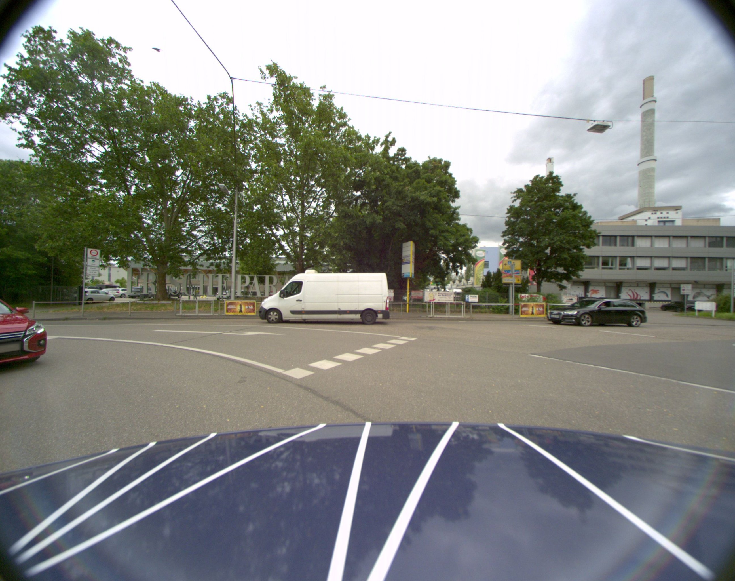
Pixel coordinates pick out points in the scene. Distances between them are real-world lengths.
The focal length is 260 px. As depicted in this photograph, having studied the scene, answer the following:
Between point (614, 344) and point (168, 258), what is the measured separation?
94.3ft

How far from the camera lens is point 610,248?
3883 cm

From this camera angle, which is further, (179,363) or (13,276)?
(13,276)

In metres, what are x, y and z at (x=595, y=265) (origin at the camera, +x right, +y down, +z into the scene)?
(34.95, -4.36, 39.72)

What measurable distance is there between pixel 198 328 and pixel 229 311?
5.09 m

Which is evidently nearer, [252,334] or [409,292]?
[252,334]

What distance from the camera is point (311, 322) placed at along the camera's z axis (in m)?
11.8

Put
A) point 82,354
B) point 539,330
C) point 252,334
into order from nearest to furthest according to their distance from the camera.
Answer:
point 82,354 → point 252,334 → point 539,330

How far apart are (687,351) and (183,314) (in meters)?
23.9

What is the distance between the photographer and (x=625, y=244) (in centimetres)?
3981

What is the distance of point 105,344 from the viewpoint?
7.46m

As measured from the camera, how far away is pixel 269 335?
9224mm

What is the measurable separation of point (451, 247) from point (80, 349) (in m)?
19.0

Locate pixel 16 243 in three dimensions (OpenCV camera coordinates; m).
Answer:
(-29.86, -4.25, 21.88)

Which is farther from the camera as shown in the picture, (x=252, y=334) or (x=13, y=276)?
(x=13, y=276)

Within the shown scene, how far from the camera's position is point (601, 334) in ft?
34.3

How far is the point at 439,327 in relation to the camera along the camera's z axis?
39.7 ft

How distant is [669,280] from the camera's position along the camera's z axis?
39.0m

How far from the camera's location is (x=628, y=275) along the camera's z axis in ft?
127

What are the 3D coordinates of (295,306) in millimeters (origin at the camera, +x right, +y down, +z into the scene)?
(-3341, 596, 11675)

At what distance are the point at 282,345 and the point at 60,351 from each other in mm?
5548

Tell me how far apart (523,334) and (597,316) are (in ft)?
19.2

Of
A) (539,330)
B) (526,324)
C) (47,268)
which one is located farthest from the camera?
(47,268)
